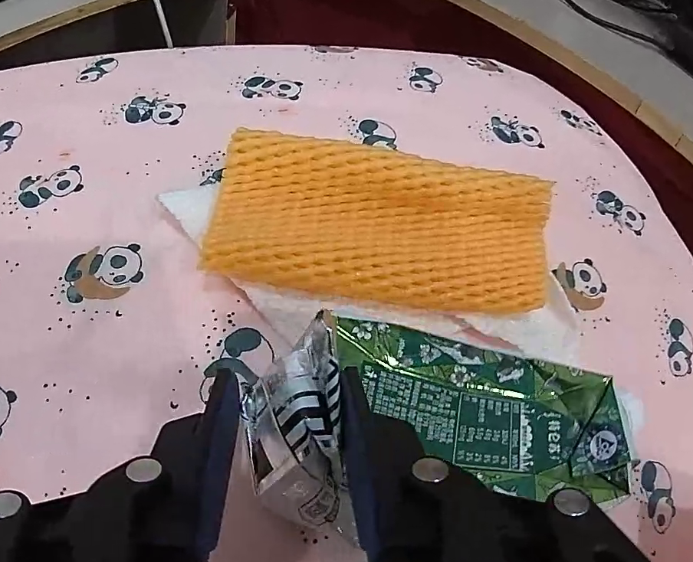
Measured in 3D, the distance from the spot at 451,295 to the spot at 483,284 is 1.4 centimetres.
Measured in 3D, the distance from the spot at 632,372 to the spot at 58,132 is 32.2 centimetres.
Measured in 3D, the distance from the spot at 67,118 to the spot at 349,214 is 18.0 centimetres.
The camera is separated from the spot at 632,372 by 19.0 centimetres.
